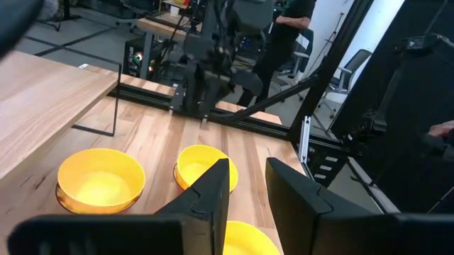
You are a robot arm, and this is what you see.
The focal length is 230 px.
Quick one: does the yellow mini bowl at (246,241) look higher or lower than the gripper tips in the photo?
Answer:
lower
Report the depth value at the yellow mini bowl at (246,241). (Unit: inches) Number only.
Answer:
13.8
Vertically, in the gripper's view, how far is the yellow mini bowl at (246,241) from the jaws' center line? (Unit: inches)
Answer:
8.9 down
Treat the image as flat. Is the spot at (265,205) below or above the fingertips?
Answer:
below
